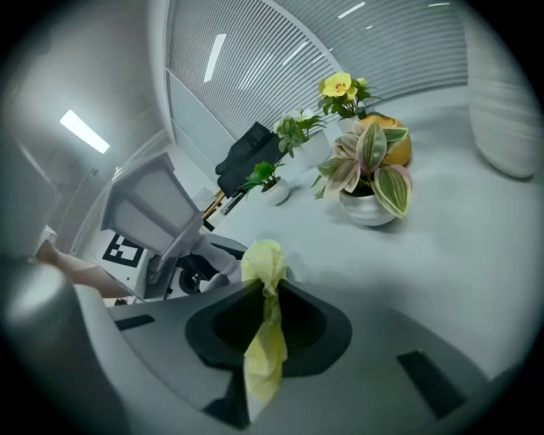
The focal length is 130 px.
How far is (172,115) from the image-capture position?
1.521 meters

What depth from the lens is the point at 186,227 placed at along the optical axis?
0.083 meters

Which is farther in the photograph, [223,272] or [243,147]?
[243,147]

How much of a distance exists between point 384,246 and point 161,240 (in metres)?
0.178

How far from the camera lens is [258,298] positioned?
0.094 m

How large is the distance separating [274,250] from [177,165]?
12.035 feet

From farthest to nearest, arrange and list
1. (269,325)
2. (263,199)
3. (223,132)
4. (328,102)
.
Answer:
(223,132)
(263,199)
(328,102)
(269,325)

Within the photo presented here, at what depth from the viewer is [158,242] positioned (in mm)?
73

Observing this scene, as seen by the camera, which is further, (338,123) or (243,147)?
(243,147)

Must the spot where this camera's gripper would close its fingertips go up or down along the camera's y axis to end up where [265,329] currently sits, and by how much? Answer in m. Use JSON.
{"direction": "down", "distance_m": 0.050}

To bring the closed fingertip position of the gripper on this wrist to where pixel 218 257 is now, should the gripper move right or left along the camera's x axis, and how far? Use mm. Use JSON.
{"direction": "left", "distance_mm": 42}

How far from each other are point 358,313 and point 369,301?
13 mm

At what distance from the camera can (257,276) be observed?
10.3 centimetres

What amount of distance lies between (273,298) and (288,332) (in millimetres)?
32

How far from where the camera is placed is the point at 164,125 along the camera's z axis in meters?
2.020

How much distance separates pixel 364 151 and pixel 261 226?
0.222 m

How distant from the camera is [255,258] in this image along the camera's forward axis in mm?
107

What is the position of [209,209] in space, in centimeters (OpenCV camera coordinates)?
(-76.5, -8.8, 152.4)

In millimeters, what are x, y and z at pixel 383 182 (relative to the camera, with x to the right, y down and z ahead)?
(68, -21, 61)

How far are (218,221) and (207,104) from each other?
1193 millimetres

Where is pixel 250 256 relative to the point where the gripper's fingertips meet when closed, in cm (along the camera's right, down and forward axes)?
(-1.1, -1.8, 0.3)

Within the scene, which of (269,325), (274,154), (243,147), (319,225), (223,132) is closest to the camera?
(269,325)

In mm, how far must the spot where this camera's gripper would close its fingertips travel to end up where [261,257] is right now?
18

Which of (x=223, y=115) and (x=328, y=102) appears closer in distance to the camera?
(x=328, y=102)

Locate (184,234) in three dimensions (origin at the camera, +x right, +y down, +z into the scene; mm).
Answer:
(-61, 13, 81)

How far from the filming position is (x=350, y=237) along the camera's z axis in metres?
0.121

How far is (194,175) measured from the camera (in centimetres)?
288.5
